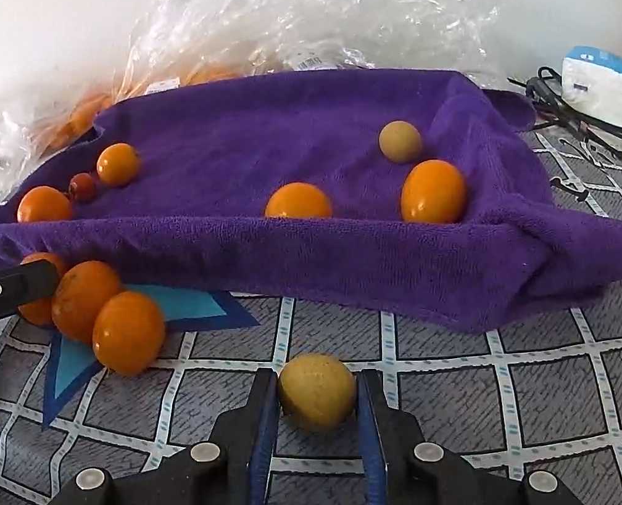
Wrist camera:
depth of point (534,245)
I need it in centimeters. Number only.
12.1
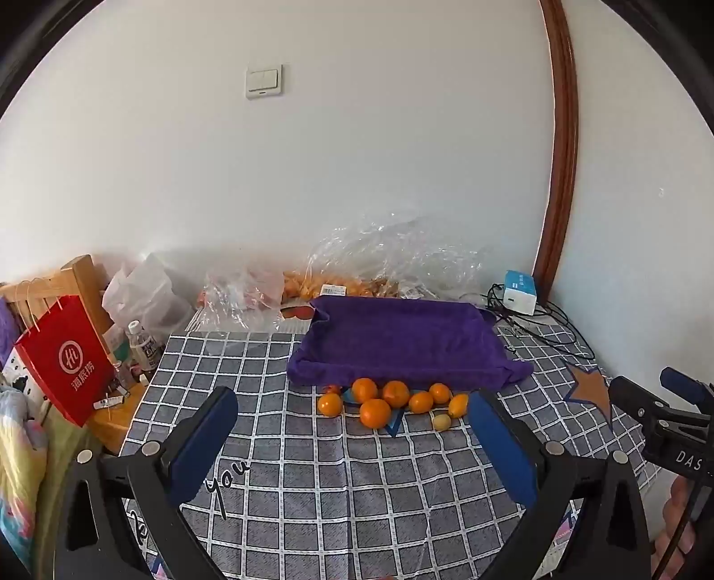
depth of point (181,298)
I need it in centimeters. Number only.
63.0
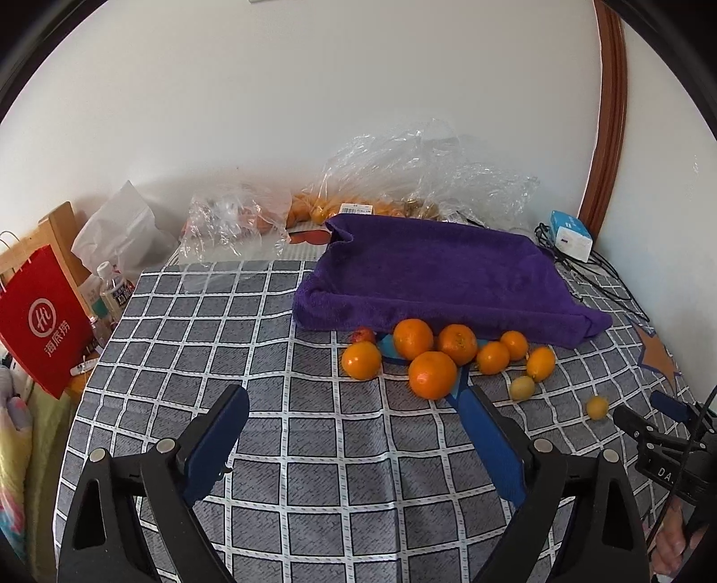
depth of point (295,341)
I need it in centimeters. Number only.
26.2
